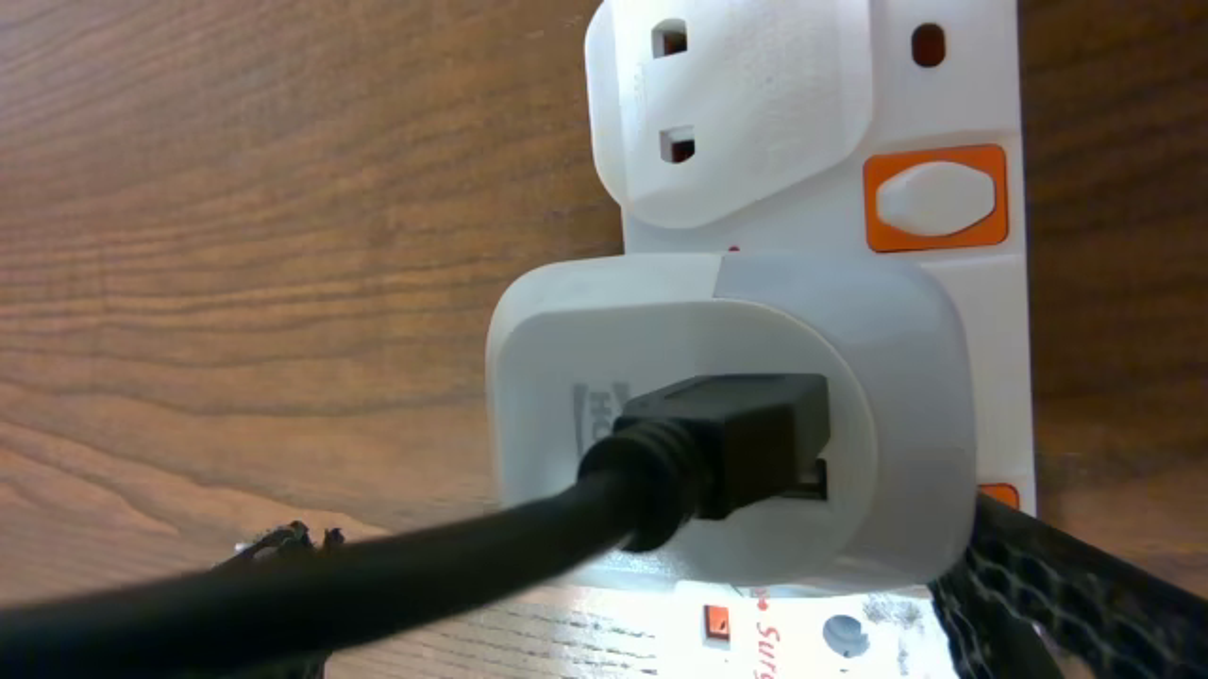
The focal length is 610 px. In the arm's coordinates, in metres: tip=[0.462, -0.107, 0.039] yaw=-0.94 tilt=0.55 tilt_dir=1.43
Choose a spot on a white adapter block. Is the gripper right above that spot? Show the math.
White adapter block: pixel (614, 327)
Spot straight below the gripper: (687, 478)
Error right in the image ≈ 0.007 m (measured in the arm's xy plane; from this camera angle, the point appears left of the landing spot)
Error up in the image ≈ 0.037 m
Image right, in the arm's axes = (cos(yaw), sin(yaw)) = (cos(-0.94), sin(-0.94)) = (0.590, -0.808)
Image up, in the arm's axes = (-sin(yaw), cos(yaw)) = (0.808, 0.590)
Move = error right × image right + error up × image up = 0.007 × (0.590, -0.808) + 0.037 × (0.808, 0.590) = (0.034, 0.016) m
Target = tip + move = (0.462, -0.107) + (0.034, 0.016) = (0.496, -0.091) m
Length of the move = √(0.034² + 0.016²) = 0.038 m
Lined up (within 0.02 m)? 0.038 ≥ 0.02, so no
